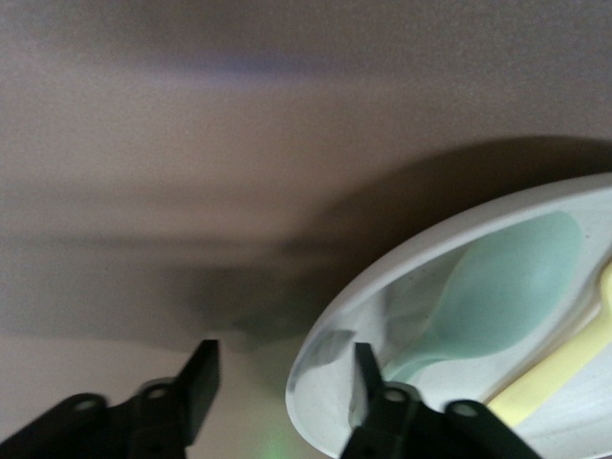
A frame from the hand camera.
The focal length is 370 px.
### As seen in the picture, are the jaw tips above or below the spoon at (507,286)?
below

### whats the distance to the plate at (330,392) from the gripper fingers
2.4 centimeters

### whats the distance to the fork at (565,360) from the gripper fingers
12.4 centimeters

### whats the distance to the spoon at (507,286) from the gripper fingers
9.9 centimeters

